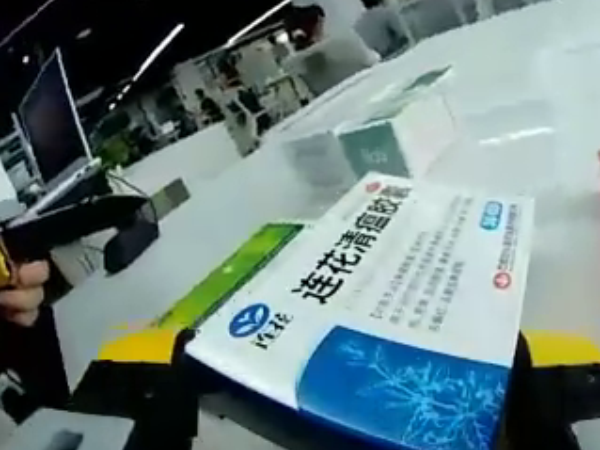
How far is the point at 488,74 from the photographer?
1.445 ft

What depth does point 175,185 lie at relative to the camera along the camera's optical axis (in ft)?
6.609

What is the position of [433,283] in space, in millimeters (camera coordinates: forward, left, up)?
(112, -39, -18)

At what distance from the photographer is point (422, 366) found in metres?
0.090

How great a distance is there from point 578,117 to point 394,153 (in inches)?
5.69

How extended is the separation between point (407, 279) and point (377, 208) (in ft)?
0.135

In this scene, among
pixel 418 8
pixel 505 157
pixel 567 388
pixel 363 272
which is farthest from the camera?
pixel 418 8

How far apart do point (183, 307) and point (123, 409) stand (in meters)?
0.161

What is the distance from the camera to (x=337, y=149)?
30.4cm

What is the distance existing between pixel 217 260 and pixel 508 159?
25.9 centimetres

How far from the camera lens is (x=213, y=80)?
4.625 m

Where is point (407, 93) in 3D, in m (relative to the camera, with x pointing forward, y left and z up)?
(0.306, -0.088, 0.107)

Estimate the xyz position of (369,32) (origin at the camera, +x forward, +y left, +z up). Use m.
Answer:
(2.770, -0.519, 1.466)

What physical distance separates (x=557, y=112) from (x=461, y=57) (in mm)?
412

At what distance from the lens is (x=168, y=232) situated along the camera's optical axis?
54.0cm

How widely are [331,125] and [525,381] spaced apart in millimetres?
267

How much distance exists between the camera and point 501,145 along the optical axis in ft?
0.874

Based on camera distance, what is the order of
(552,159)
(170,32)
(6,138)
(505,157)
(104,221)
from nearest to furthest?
(552,159)
(505,157)
(104,221)
(6,138)
(170,32)

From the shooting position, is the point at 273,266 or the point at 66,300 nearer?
the point at 273,266

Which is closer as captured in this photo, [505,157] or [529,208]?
[529,208]

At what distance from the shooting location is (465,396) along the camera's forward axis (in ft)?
0.269

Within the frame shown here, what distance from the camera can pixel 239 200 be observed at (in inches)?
19.84

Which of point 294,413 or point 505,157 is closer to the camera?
point 294,413
